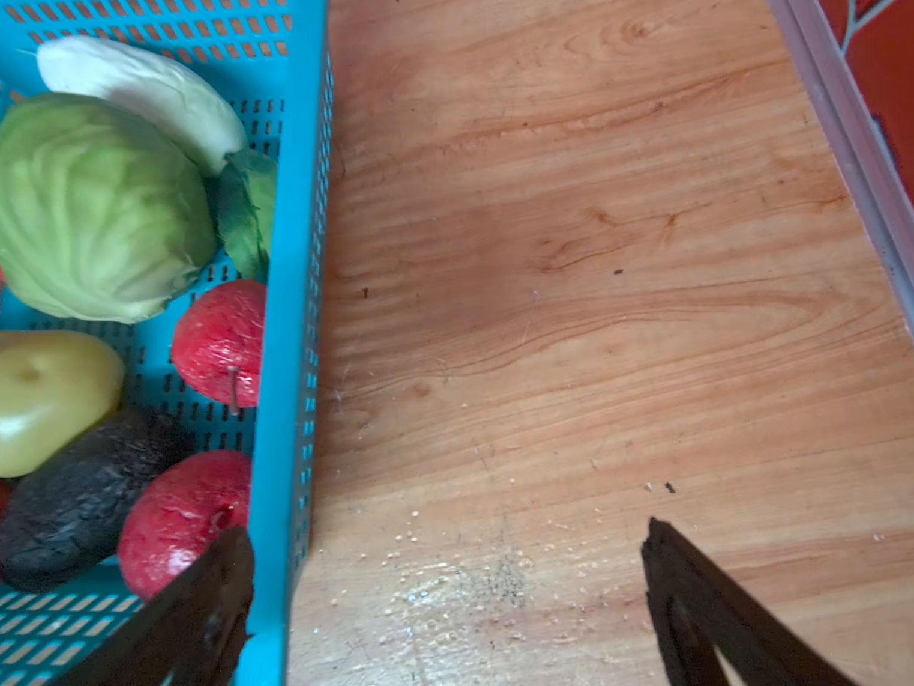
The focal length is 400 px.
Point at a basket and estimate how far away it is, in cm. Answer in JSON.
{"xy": [287, 278], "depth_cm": 13.0}
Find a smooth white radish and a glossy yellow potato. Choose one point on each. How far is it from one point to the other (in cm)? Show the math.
Smooth white radish: pixel (137, 90), depth ~ 22.0 cm
Glossy yellow potato: pixel (6, 402), depth ~ 18.5 cm
Offset across the image ~ 15.5 cm
Depth offset = 22.0 - 18.5 = 3.5 cm
Total distance = sqrt(offset across the image**2 + depth offset**2) = sqrt(15.5**2 + 3.5**2) = 15.9 cm
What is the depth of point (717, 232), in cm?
23.3
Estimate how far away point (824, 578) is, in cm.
19.5
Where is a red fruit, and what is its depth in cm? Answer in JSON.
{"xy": [180, 513], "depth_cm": 16.4}
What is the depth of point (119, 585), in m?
0.205
